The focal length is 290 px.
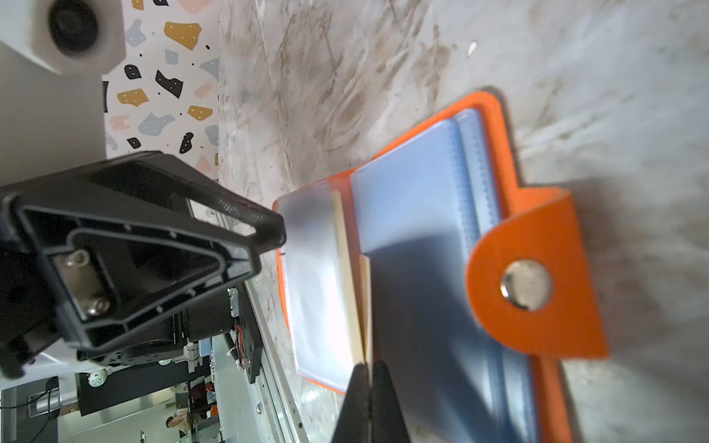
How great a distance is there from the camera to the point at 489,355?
82mm

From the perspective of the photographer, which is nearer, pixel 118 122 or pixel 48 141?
pixel 48 141

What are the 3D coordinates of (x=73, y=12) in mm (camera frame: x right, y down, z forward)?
(-102, -72, 111)

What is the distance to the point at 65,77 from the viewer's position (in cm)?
12.5

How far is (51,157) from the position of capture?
13.5 centimetres

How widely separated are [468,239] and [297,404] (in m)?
0.236

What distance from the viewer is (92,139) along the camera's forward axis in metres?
0.150

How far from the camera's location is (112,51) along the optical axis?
0.124m

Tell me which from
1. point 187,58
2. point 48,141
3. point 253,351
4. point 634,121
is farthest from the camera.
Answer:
point 187,58

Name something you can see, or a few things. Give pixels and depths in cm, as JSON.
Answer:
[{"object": "card", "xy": [366, 305], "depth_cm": 12.3}]

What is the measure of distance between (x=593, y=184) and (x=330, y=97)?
140 mm

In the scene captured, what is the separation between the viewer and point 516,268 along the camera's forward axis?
7.4 centimetres

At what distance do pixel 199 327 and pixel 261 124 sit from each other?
25.1 cm

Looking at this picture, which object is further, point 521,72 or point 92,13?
point 92,13

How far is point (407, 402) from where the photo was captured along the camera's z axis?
113 millimetres

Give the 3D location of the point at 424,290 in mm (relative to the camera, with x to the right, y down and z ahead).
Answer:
(25, 23, 103)

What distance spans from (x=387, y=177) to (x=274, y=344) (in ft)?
0.823

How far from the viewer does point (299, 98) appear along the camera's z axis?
0.209 meters
